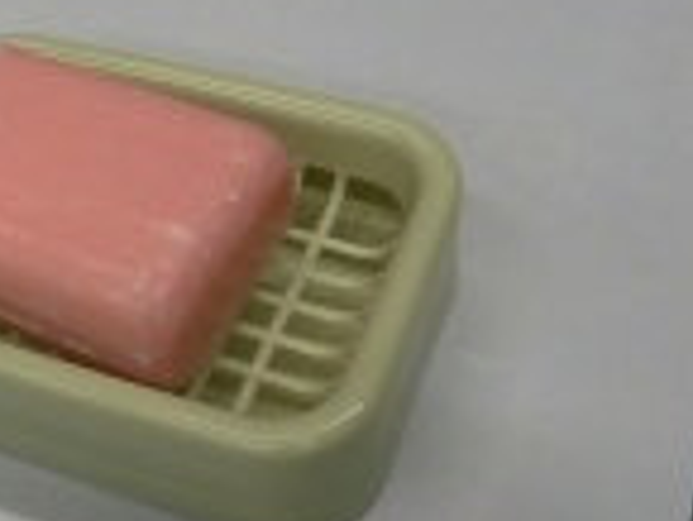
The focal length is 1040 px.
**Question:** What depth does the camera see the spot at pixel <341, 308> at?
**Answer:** ~213 mm.

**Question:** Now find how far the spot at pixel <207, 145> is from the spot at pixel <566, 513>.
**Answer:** ~96 mm.

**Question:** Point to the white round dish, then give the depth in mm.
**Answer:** White round dish not visible.

